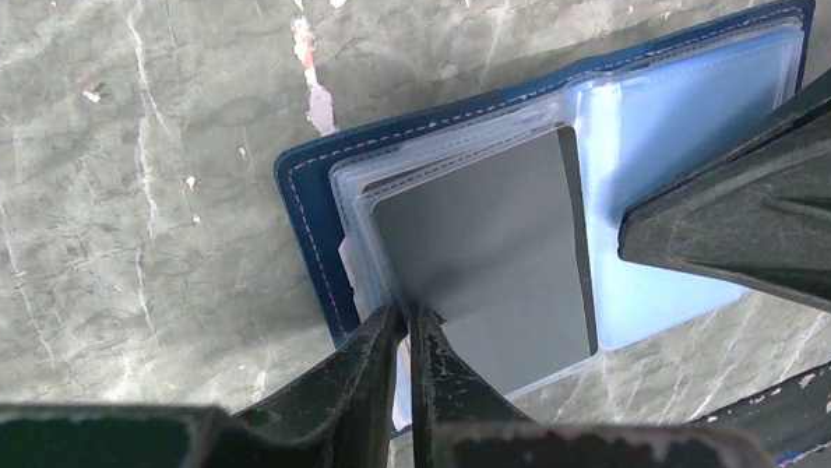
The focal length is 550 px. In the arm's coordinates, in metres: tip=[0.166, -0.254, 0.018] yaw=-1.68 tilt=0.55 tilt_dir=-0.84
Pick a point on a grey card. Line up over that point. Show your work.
Grey card: at (485, 242)
Going straight down, the gripper lands at: (411, 298)
Offset right in the image ≈ 0.017 m
Offset up in the image ≈ 0.022 m
Image right, in the arm's axes = (cos(yaw), sin(yaw)) = (cos(-1.68), sin(-1.68)) = (-0.109, -0.994)
Image up, in the arm's axes = (-sin(yaw), cos(yaw)) = (0.994, -0.109)
Move = offset right × image right + offset up × image up = 0.017 × (-0.109, -0.994) + 0.022 × (0.994, -0.109) = (0.020, -0.019) m
New position = tip + move = (0.166, -0.254) + (0.020, -0.019) = (0.186, -0.273) m
Length of the move = √(0.020² + (-0.019)²) = 0.028 m
Lined up to begin with (within 0.02 m)? 0.028 ≥ 0.02, so no
